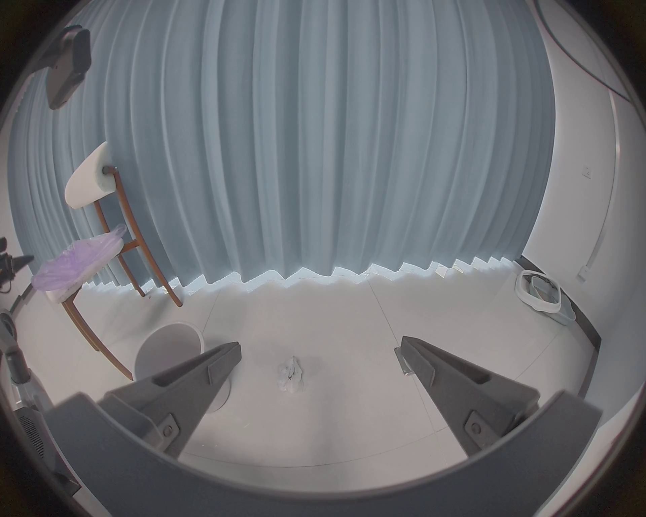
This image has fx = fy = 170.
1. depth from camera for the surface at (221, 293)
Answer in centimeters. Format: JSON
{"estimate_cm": 80}
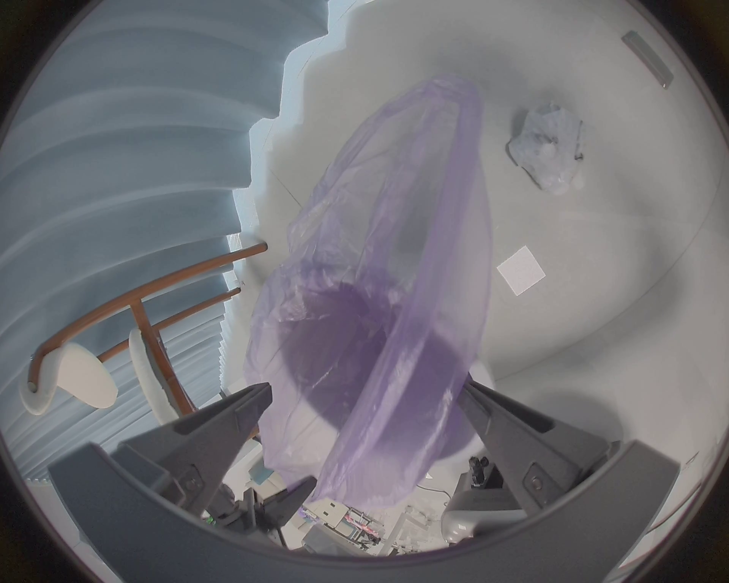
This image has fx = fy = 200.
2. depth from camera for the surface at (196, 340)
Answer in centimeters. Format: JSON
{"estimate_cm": 90}
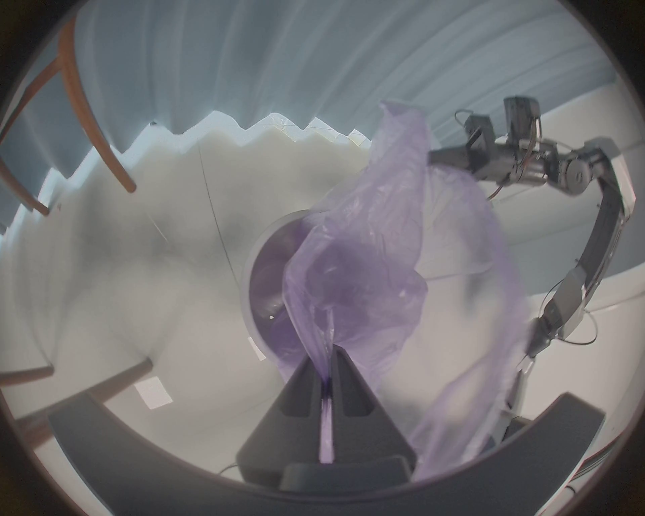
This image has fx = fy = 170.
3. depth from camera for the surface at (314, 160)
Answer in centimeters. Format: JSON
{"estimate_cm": 57}
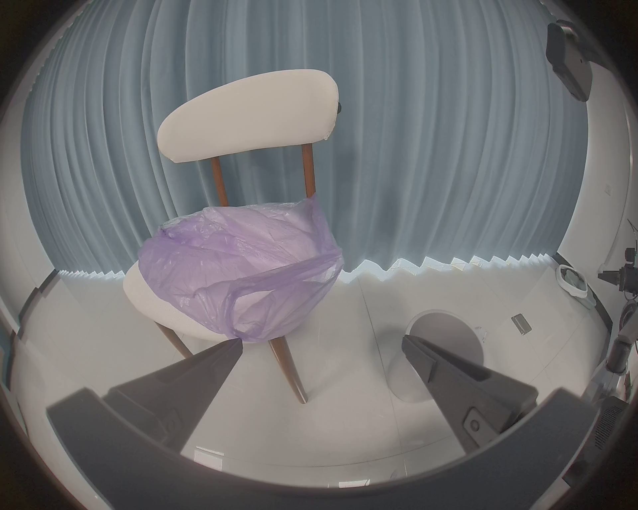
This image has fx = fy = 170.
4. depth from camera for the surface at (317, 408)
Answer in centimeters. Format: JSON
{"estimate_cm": 41}
